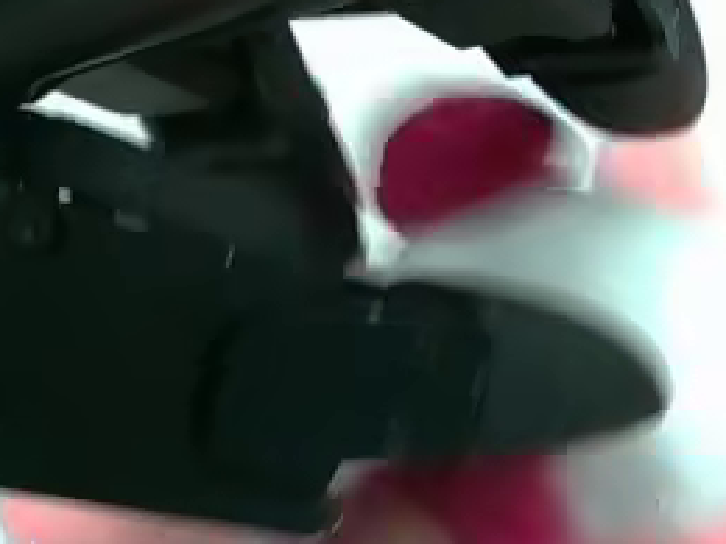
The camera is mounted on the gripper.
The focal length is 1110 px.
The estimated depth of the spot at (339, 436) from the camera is 10.5 centimetres.
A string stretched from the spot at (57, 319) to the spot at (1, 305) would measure 0.4 centimetres.
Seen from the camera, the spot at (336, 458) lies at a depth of 10.5 centimetres.
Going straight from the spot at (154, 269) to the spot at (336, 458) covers 2.5 centimetres.
